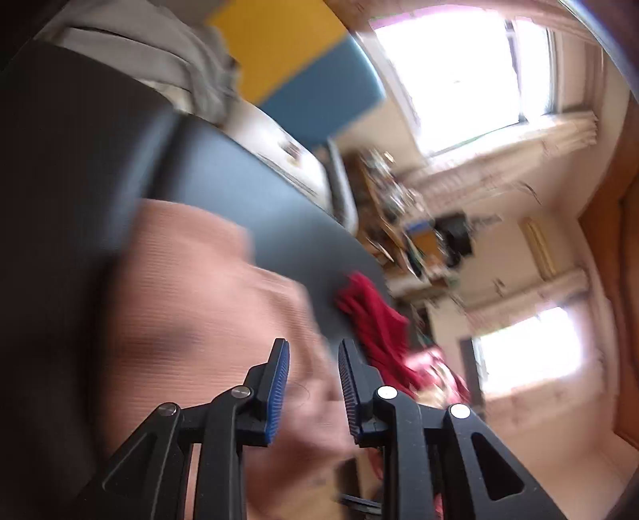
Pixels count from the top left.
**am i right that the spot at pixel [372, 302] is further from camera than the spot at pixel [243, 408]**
yes

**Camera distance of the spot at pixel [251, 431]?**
2.6 in

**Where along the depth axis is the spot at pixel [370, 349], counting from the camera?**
20.6 in

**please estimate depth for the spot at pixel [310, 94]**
31.5 in

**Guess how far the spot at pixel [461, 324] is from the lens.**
95.9 in

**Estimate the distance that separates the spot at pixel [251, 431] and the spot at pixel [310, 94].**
42.6 in

